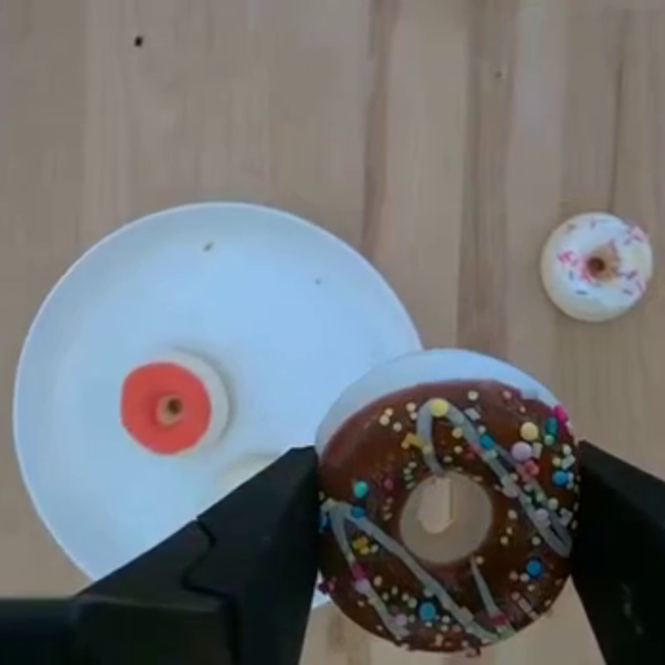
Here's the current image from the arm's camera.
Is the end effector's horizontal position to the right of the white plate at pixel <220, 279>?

Yes

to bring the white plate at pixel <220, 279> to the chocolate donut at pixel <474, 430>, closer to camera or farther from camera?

closer

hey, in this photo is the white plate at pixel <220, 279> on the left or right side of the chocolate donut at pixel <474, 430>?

left

